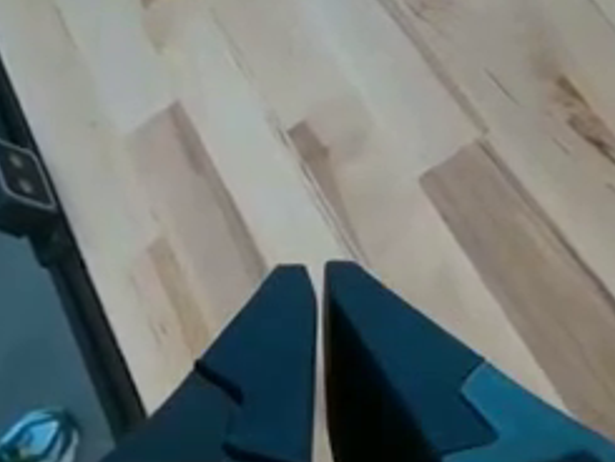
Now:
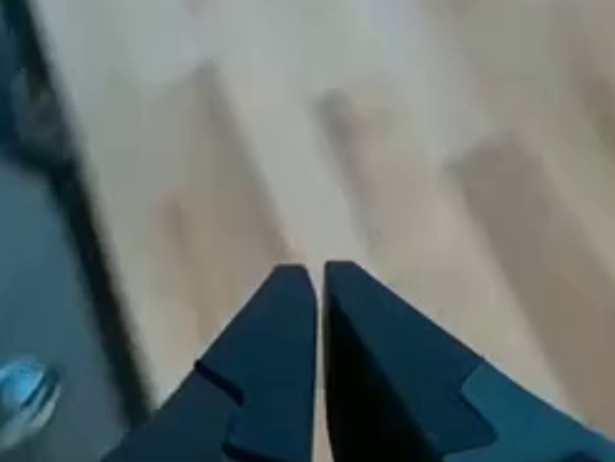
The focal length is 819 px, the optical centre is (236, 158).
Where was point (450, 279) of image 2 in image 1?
[438, 292]
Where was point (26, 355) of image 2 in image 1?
[38, 409]
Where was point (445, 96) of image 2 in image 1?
[413, 109]
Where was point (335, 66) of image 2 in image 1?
[302, 90]
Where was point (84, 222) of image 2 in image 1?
[69, 273]
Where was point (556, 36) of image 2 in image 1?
[516, 37]
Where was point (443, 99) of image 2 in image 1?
[411, 112]
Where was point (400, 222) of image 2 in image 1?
[382, 239]
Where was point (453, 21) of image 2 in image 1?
[413, 33]
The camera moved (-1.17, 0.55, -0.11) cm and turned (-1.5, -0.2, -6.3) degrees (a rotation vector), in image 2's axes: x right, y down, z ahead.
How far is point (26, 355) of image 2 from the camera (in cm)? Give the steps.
Match in image 1: (38, 409)
Lens distortion: small
Without the rotation = (38, 409) rotated by (1.5, 0.2, 6.3) degrees = (17, 363)
Parallax in x = 17 − 26 = -9 px, too small to triangulate
Estimated depth ≈ 142.4 cm
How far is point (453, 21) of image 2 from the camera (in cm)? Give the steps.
Match in image 1: (413, 33)
Lens distortion: small
Without the rotation = (413, 33) rotated by (1.5, 0.2, 6.3) degrees = (431, 31)
Parallax in x = 431 − 453 = -22 px
Pixels from centre = 431 − 236 = 195 px
Depth = (focal length × move right − pixels from centre × move ahead) / parallax = (819 × (-1.17) − 195 × (-0.11)) / (-22) = (-958.23 − (-21.45)) / (-22) = -936.78 / (-22) = 42.6 cm
